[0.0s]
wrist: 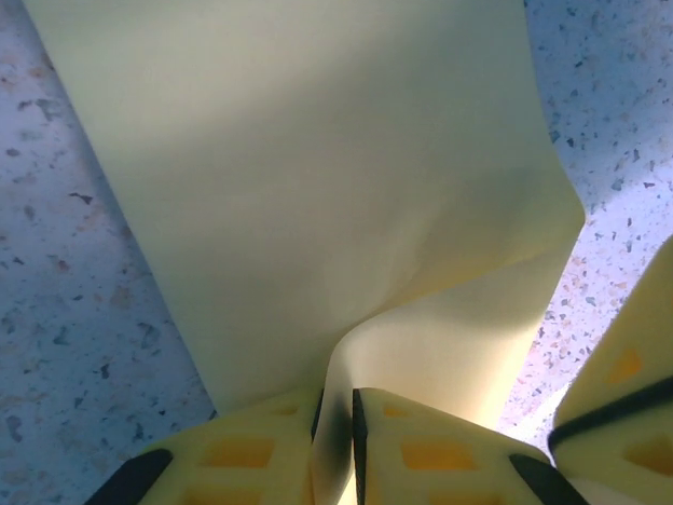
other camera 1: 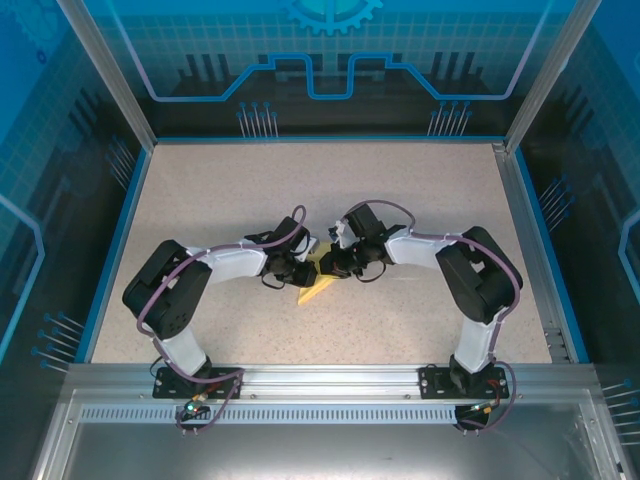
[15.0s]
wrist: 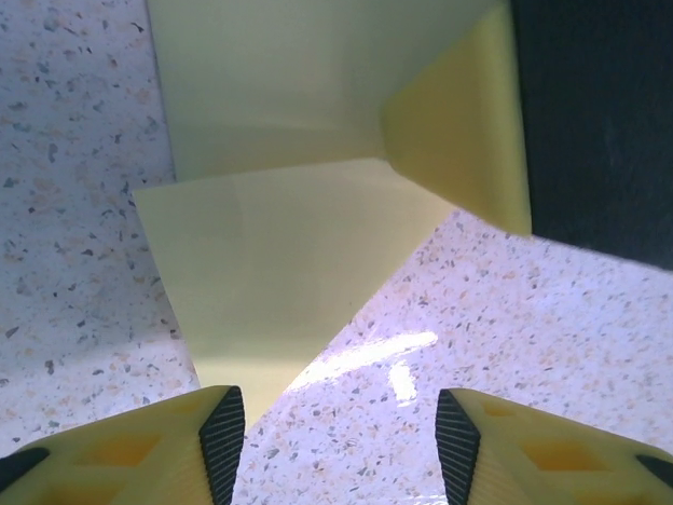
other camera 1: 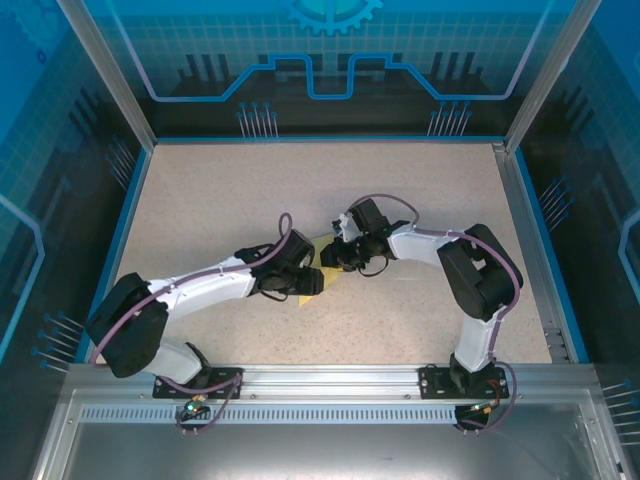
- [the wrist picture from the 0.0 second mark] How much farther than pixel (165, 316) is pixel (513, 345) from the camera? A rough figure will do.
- 3 cm.
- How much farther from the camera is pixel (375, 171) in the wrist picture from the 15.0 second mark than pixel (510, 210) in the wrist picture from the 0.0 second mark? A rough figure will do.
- 5 cm.
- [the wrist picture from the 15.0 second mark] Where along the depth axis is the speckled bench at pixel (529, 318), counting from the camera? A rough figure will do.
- 18 cm.
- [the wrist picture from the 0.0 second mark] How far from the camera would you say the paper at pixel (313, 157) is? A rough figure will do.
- 9 cm.
